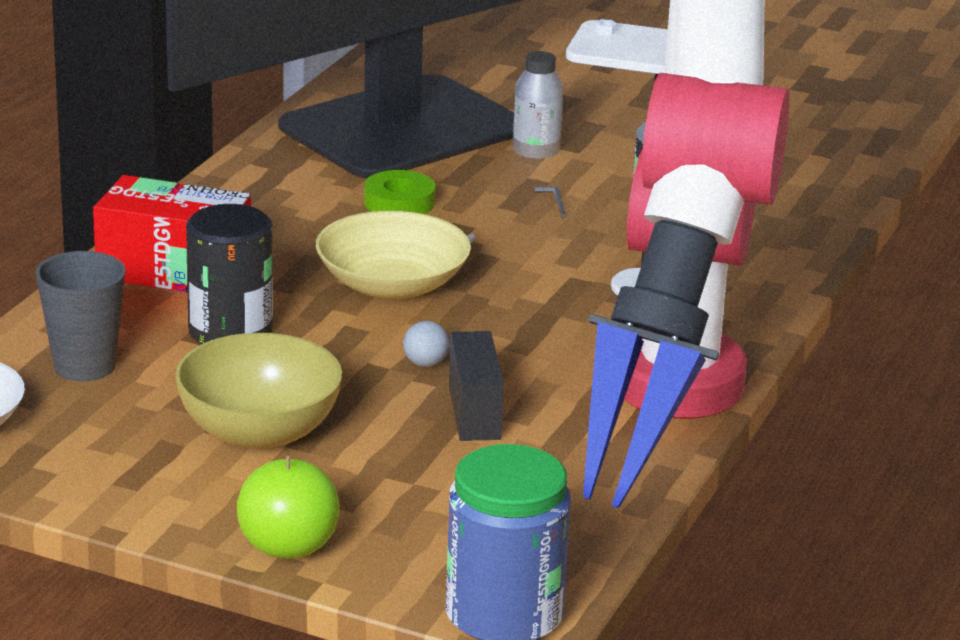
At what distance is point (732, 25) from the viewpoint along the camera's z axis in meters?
1.881

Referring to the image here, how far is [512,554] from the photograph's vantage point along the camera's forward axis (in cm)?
182.2

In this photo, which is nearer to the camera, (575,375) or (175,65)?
(575,375)

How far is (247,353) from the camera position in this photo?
2155mm

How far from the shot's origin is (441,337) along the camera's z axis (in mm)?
2203

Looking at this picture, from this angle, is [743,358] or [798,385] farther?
[798,385]

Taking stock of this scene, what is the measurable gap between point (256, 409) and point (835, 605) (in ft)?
4.450

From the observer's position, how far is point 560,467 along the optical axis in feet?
6.062

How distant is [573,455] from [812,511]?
1451 millimetres

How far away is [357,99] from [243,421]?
73.0 cm

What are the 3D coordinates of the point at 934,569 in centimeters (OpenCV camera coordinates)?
(59.7, 32.8, 338.1)

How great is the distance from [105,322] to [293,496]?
1.063 ft

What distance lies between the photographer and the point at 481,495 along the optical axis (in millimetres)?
1812

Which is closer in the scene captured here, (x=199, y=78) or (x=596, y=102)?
(x=199, y=78)

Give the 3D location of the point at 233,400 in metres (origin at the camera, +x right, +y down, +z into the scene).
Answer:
(-0.206, 0.067, 2.145)

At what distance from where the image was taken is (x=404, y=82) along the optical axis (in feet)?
8.674

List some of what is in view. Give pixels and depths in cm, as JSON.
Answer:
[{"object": "nut", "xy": [606, 27], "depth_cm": 226.4}, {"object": "jar", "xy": [507, 543], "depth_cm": 181.8}]

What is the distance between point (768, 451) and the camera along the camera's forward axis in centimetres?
363.0
